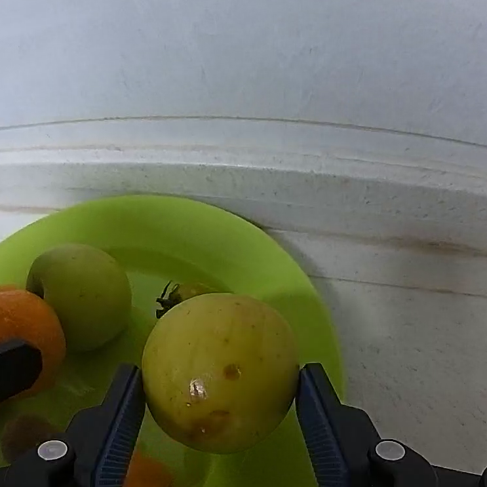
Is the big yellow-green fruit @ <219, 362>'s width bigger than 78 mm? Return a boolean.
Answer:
false
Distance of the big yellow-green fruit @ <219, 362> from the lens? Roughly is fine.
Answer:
10 cm
